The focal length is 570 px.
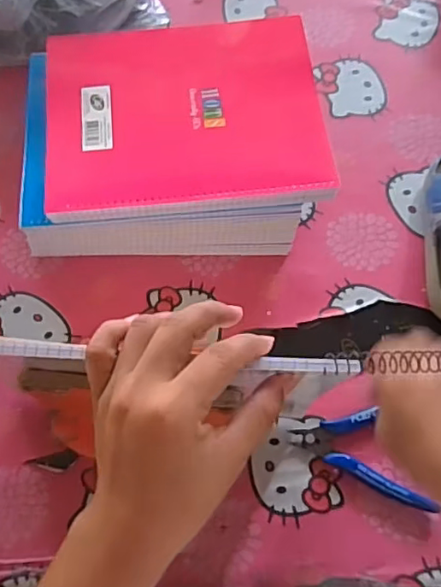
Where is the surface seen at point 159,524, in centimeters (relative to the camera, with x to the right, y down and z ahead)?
(-3.0, 10.9, 27.3)

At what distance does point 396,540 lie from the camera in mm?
466

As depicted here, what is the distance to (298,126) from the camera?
0.51 m

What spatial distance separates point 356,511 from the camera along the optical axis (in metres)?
0.47

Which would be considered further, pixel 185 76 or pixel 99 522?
pixel 185 76

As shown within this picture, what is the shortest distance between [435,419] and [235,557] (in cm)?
19.7

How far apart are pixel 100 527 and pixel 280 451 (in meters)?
0.24

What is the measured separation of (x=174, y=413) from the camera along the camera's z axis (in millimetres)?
261

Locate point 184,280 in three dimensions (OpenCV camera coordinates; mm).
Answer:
(-36, -13, 544)

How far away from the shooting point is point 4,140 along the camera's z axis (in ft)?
1.95

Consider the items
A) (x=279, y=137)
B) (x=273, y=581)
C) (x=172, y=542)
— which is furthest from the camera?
(x=279, y=137)

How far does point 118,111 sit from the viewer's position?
0.52m

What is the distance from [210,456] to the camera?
27.8 centimetres

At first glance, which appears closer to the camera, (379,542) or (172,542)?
(172,542)

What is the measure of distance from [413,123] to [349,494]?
0.39 metres

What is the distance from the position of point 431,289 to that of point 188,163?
247 mm

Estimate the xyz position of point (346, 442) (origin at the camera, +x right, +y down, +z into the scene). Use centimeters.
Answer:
(10.3, 12.2, 48.7)

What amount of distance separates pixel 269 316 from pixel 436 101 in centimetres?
31.6

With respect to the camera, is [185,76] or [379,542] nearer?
[379,542]

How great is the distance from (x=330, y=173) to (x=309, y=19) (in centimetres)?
28.6

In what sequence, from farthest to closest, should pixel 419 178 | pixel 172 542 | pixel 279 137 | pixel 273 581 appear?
pixel 419 178 > pixel 279 137 > pixel 273 581 > pixel 172 542

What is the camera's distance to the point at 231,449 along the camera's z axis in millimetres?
287

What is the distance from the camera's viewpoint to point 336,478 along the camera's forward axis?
0.48 meters
